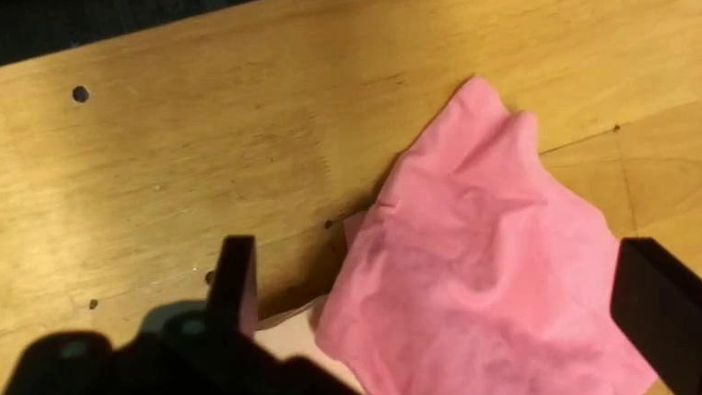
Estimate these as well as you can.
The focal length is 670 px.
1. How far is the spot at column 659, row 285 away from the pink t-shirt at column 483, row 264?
295 mm.
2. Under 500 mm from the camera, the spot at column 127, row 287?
Yep.
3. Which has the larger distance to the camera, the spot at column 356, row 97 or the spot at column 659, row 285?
The spot at column 356, row 97.
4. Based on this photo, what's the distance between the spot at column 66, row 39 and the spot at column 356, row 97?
967 mm.
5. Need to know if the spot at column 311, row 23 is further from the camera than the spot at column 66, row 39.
Nope.
